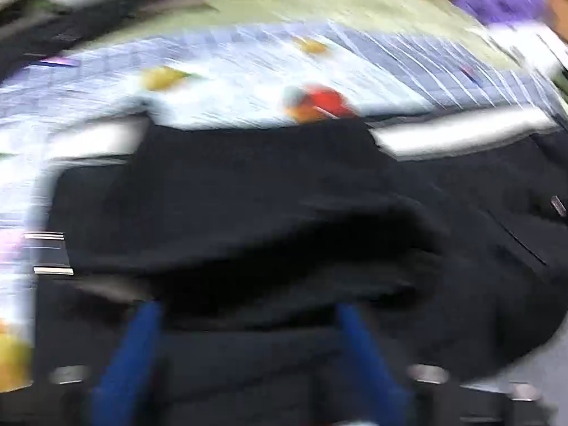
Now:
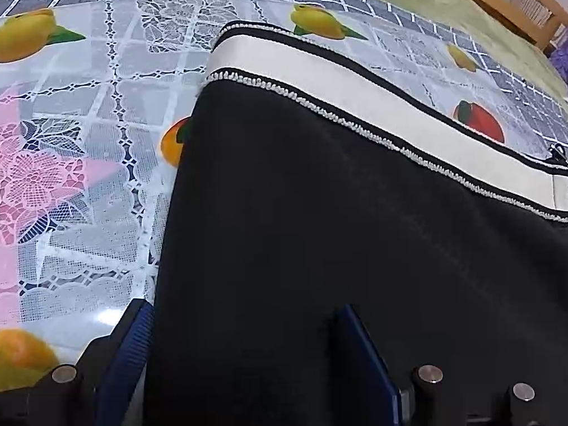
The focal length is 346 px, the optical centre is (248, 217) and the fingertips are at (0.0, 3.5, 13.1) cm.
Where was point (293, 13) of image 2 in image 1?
[140, 80]
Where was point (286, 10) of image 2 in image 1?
[135, 80]
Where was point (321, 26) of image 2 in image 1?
[161, 82]
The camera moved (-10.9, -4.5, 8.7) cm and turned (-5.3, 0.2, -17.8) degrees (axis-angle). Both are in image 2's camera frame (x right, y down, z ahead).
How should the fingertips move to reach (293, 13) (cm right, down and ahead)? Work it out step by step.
Match in image 1: (140, 80)
Lens distortion: too large to triangulate
Depth ≈ 26.5 cm
Right of the camera ≈ 3.9 cm
Down from the camera ≈ -18.0 cm
From the fingertips = (right, down, depth) - fingertips = (3.9, -18.0, 26.5) - (0.0, 3.5, 13.1) = (3.9, -21.5, 13.4) cm
If I closed now, would that point be between the fingertips? no
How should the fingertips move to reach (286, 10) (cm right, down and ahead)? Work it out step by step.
Match in image 1: (135, 80)
Lens distortion: too large to triangulate
Depth ≈ 26.6 cm
Right of the camera ≈ 3.3 cm
Down from the camera ≈ -18.4 cm
From the fingertips = (right, down, depth) - fingertips = (3.3, -18.4, 26.6) - (0.0, 3.5, 13.1) = (3.3, -21.9, 13.5) cm
If I closed now, would that point be between the fingertips? no
